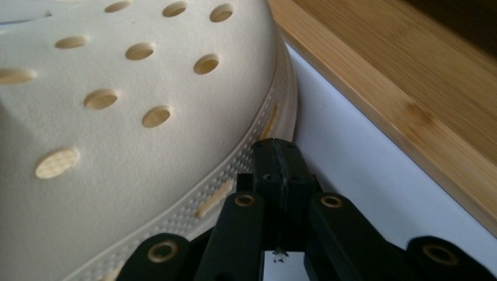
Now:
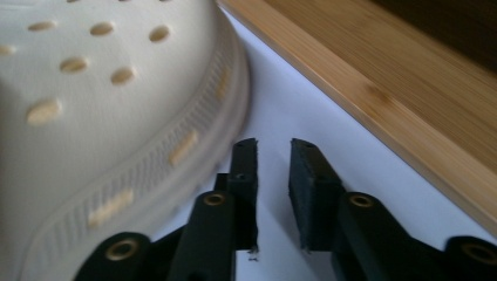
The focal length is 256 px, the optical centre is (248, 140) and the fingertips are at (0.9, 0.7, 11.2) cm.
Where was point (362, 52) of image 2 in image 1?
[401, 64]
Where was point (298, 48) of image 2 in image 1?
[330, 57]
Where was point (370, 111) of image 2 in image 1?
[410, 133]
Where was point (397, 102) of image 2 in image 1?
[441, 123]
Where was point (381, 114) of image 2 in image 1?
[422, 136]
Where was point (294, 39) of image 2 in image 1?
[327, 46]
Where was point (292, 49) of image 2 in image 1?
[324, 58]
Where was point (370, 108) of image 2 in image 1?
[410, 129]
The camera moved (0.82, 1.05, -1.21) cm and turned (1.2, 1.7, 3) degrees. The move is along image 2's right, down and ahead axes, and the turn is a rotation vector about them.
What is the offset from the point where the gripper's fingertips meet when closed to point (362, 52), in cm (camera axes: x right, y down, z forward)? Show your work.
Match in image 1: (401, 64)
Lens distortion: small
Corrected for the turn = (401, 64) rotated by (-1.2, -1.7, -3) degrees = (386, 64)
Disparity in x = 386 - 362 = 24 px
Pixels from centre = 386 - 248 = 138 px
Depth = (focal length * move right - pixels from centre * move ahead) / disparity = (256 * 0.82 - 138 * (-1.21)) / 24 = (209.92 - (-166.98)) / 24 = 376.9 / 24 = 15.7 cm
Right of the camera = (x - centre x) * depth / focal length = (362 - 248) * 15.7 / 256 = 7.0 cm
Down from the camera = (y - centre y) * depth / focal length = (52 - 140) * 15.7 / 256 = -5.4 cm
From the fingertips = (right, down, depth) - fingertips = (7.0, -5.4, 15.7) - (0.9, 0.7, 11.2) = (6.1, -6.1, 4.5) cm
Between the fingers? no
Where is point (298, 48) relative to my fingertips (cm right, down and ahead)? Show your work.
Match in image 1: (330, 57)
Lens distortion: small
Corrected for the turn = (330, 57) rotated by (-1.2, -1.7, -3) degrees = (317, 60)
Disparity in x = 317 - 298 = 19 px
Pixels from centre = 317 - 248 = 69 px
Depth = (focal length * move right - pixels from centre * move ahead) / disparity = (256 * 0.82 - 69 * (-1.21)) / 19 = (209.92 - (-83.49)) / 19 = 293.41 / 19 = 15.4 cm
Right of the camera = (x - centre x) * depth / focal length = (298 - 248) * 15.4 / 256 = 3.0 cm
Down from the camera = (y - centre y) * depth / focal length = (48 - 140) * 15.4 / 256 = -5.5 cm
From the fingertips = (right, down, depth) - fingertips = (3.0, -5.5, 15.4) - (0.9, 0.7, 11.2) = (2.1, -6.2, 4.2) cm
Between the fingers? no
